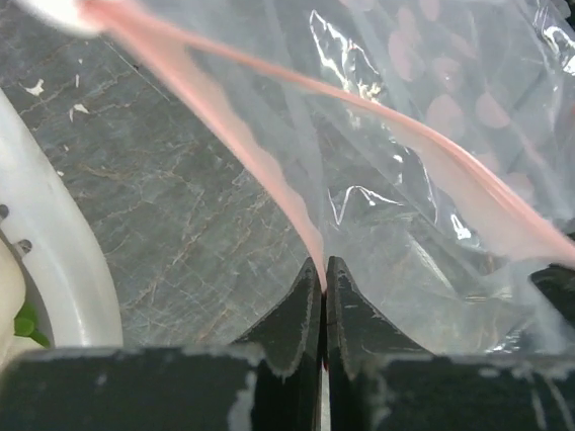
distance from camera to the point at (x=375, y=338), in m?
It's about 0.080 m away.
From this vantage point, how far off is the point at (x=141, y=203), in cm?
28.9 cm.
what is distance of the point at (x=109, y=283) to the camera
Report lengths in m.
0.143 m.
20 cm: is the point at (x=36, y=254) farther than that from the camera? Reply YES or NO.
NO.
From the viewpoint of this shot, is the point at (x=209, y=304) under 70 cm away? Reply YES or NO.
YES.
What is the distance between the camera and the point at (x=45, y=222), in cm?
13.6 cm, roughly.
